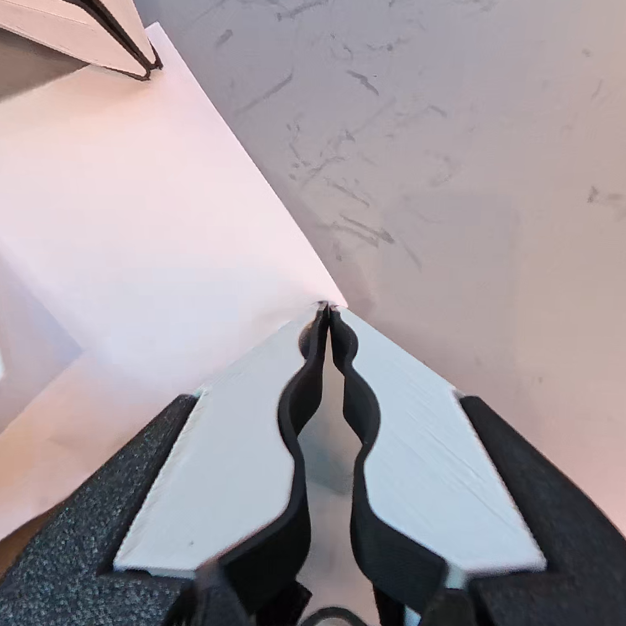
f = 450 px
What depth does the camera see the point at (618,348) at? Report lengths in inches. That's 6 inches.
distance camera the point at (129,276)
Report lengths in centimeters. Maybe 17 centimeters.
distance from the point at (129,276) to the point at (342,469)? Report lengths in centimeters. Around 11 centimeters.
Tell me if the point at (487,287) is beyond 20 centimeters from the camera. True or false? False.
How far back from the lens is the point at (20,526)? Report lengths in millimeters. I'd estimate 160 millimeters.
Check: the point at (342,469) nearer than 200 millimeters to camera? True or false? True.
